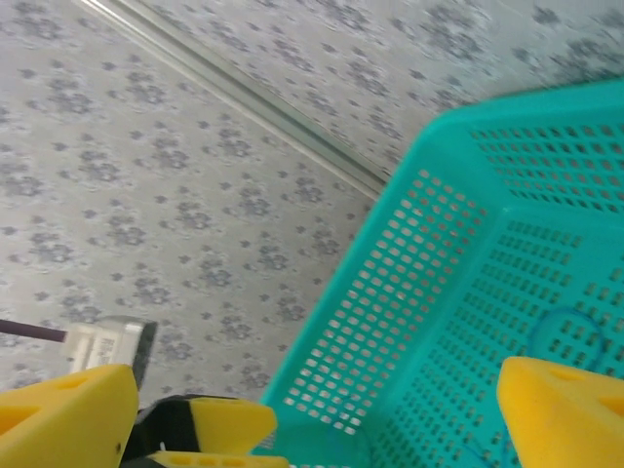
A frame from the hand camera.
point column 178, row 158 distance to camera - 50.7 centimetres
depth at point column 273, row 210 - 56.3 centimetres
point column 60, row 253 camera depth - 46.9 centimetres
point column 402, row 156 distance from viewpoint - 49.8 centimetres
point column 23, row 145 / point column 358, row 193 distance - 44.7 centimetres
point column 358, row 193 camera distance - 61.2 centimetres
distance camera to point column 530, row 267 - 30.3 centimetres
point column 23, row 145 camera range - 44.3 centimetres
